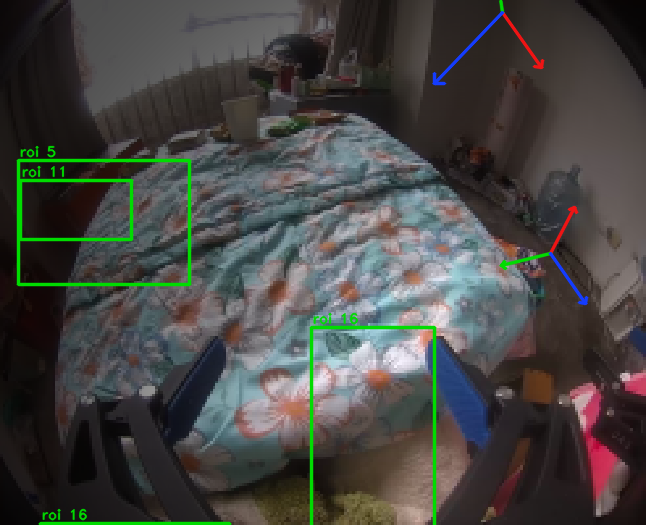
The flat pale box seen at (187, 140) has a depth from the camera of 15.5 in.
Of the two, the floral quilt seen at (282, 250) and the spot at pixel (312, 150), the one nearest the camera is the floral quilt seen at (282, 250).
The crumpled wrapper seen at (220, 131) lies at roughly 16.0 in from the camera.
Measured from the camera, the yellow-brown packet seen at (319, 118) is 17.2 in away.
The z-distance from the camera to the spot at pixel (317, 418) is 5.9 in.
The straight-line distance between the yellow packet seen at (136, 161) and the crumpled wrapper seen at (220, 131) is 7.4 in.
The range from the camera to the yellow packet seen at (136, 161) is 14.3 in.
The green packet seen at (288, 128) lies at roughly 16.3 in from the camera.
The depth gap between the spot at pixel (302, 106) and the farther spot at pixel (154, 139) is 28.2 in.
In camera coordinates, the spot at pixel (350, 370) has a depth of 6.9 in.
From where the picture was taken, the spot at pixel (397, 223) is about 11.0 in away.
